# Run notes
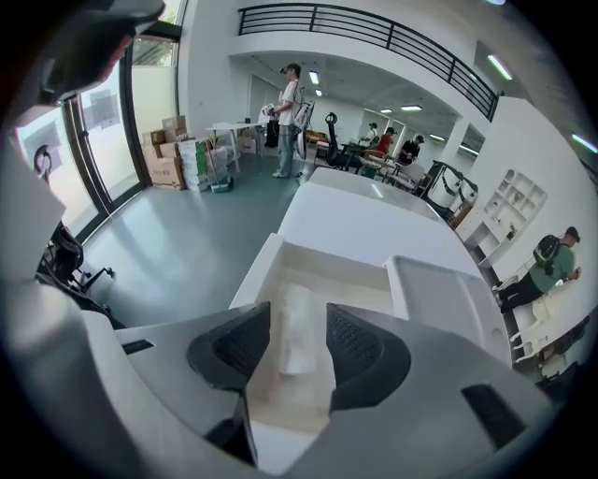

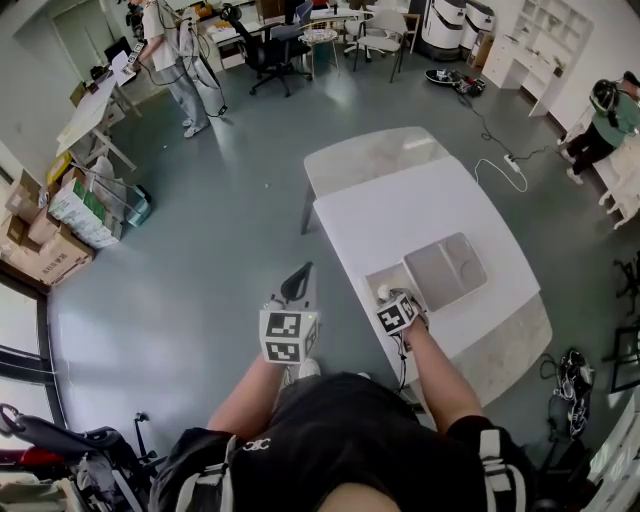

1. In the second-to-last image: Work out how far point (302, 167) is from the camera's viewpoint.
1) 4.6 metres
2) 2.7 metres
2)
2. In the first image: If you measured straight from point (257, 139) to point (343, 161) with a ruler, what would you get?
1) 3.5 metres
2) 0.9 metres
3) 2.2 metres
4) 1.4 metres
3)
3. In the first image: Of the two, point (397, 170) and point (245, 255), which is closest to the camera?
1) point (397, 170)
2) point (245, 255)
2)
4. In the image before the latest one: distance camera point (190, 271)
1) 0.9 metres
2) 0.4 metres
1)
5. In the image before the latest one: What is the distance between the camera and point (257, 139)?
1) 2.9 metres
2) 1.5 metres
1)
